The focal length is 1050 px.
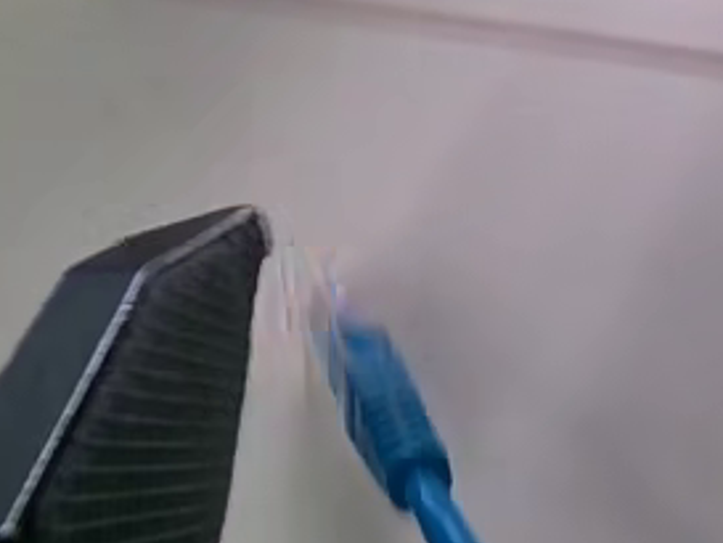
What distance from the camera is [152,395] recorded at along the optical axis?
0.076 meters

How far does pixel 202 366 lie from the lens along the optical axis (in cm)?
8.6

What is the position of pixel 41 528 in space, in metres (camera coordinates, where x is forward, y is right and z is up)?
(0.062, -0.018, -0.014)

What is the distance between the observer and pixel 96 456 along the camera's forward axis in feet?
0.223

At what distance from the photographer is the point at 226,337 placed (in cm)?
9.2

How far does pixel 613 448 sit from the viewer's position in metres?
0.117

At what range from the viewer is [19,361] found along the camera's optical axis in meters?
0.072

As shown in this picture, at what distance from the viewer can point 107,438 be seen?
0.227ft

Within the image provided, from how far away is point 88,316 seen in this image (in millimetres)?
75

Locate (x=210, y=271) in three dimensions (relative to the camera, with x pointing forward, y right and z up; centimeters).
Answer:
(8.9, -1.2, 0.0)

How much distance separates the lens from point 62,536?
64 millimetres
